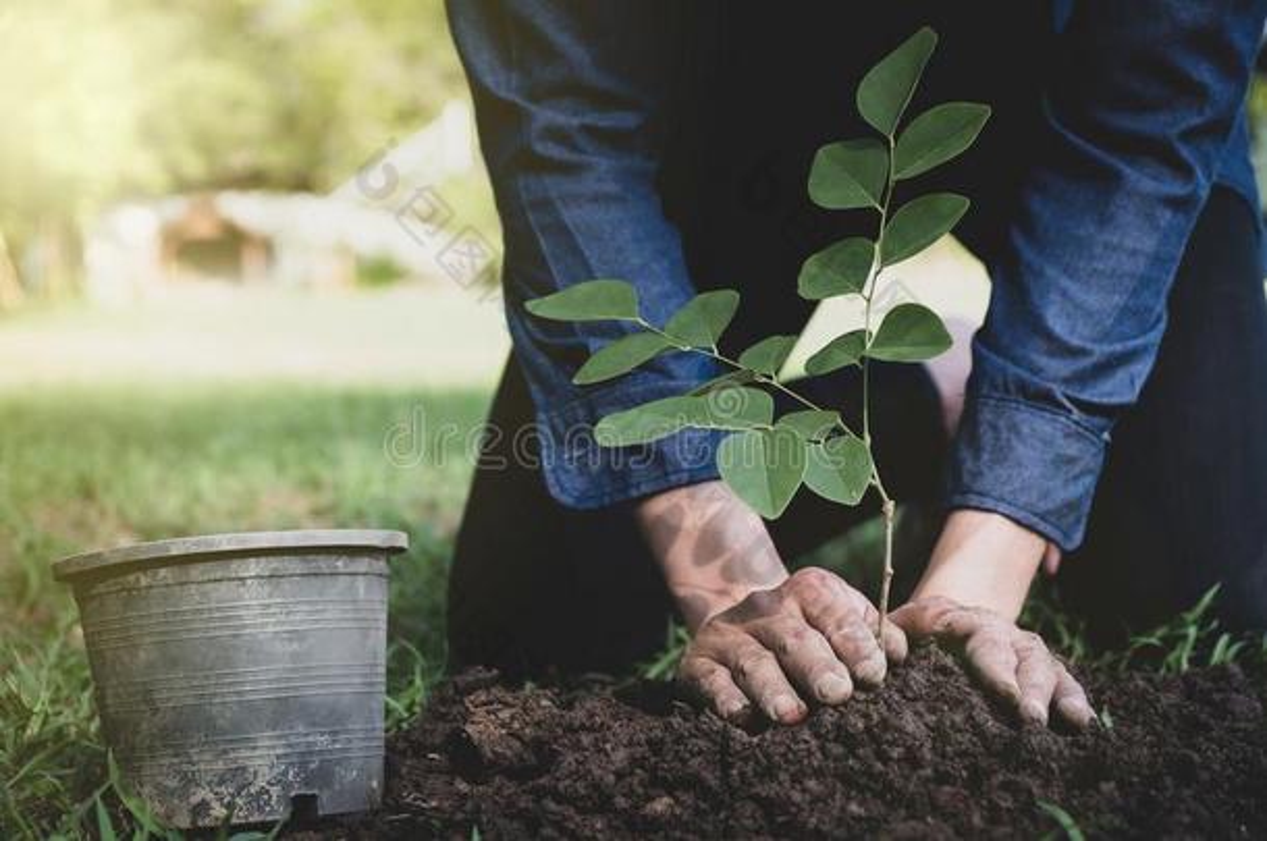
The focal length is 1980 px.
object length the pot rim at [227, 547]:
18.2 cm
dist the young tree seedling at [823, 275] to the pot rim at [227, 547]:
33.3 cm
